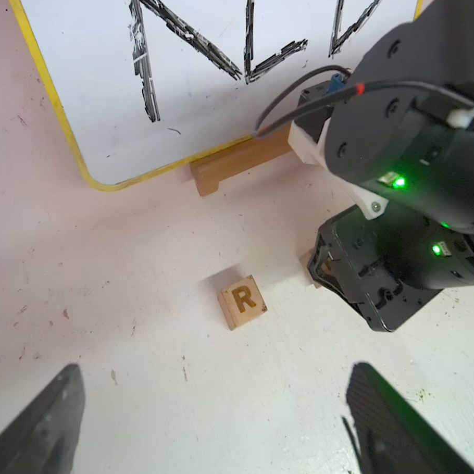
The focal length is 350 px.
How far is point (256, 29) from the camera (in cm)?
27.9
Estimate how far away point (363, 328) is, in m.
0.318
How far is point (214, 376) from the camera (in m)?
0.289
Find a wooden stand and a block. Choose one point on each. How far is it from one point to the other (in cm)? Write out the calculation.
Wooden stand: pixel (212, 169), depth ≈ 32.1 cm
Block: pixel (240, 299), depth ≈ 29.4 cm
Difference across the image ≈ 10.6 cm
Depth difference = 32.1 − 29.4 = 2.7 cm
Straight-line distance = √(difference across the image² + depth difference²) = √(10.6² + 2.7²) = 10.9 cm
